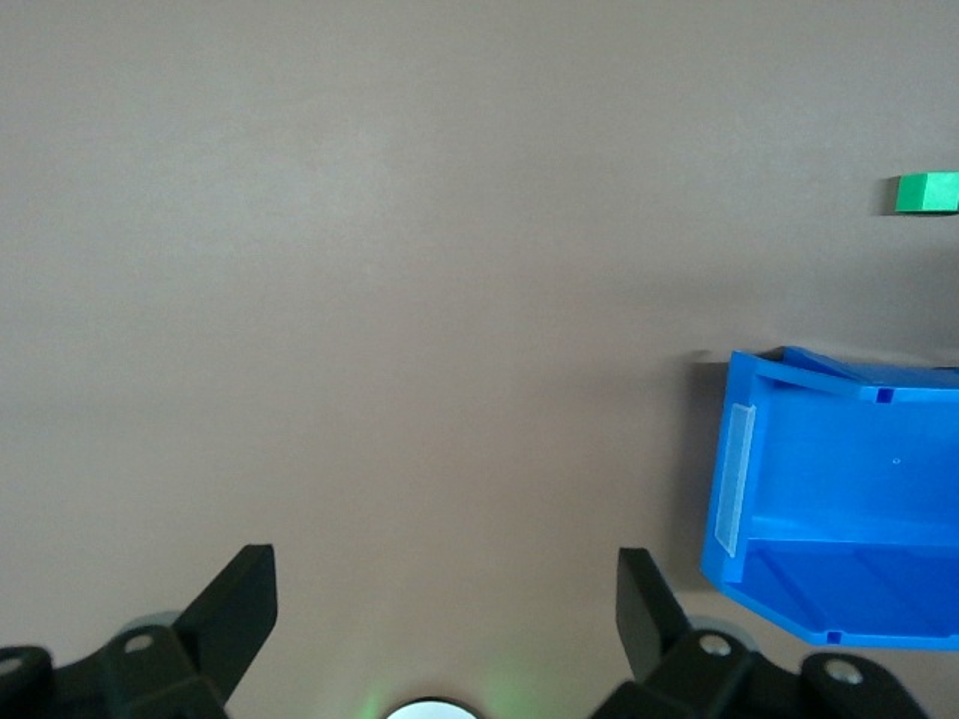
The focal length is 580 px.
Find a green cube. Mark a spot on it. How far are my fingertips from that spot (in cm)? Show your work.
Where the fingertips would meet: at (447, 585), depth: about 16.4 cm
Green cube: at (926, 190), depth: about 52.0 cm
Ahead = object depth - fingertip depth = 52.0 - 16.4 = 35.6 cm
Right of the fingertips: about 41.0 cm
Down from the fingertips: about -22.0 cm
Straight-line distance = sqrt(ahead^2 + right^2 + down^2) = sqrt(35.6^2 + 41.0^2 + (-22.0)^2) = 58.6 cm
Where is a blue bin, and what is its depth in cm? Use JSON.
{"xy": [833, 525], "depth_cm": 63.3}
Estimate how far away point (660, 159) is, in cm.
55.3
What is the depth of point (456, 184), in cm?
56.4
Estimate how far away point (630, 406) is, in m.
0.609
